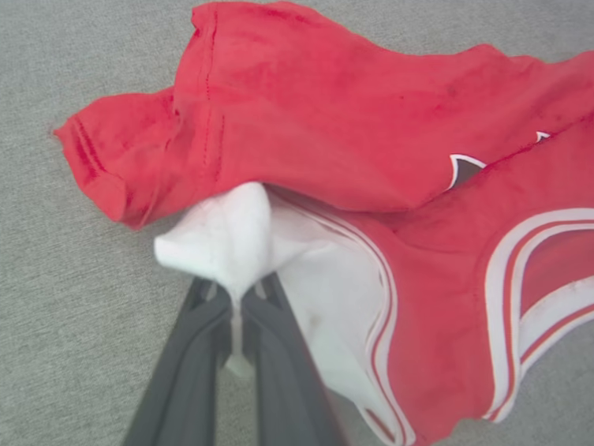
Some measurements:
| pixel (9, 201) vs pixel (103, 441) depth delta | 3.3 cm |
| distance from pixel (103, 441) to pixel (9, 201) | 13.9 cm |
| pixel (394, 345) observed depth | 18.7 cm |
